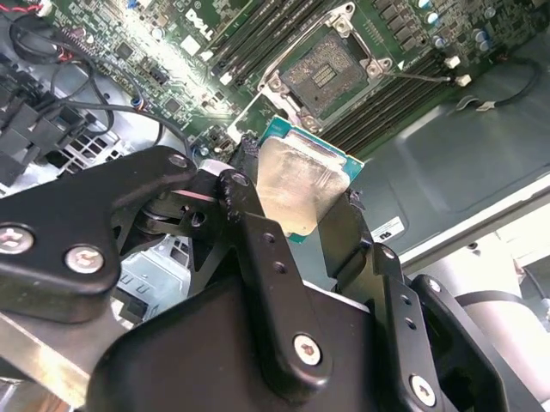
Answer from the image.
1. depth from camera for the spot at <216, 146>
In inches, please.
~13 in
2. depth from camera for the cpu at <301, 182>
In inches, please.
~6 in
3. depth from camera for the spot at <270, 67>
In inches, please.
~12 in
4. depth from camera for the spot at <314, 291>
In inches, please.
~3 in
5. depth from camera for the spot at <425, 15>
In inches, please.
~11 in
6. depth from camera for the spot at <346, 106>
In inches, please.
~12 in
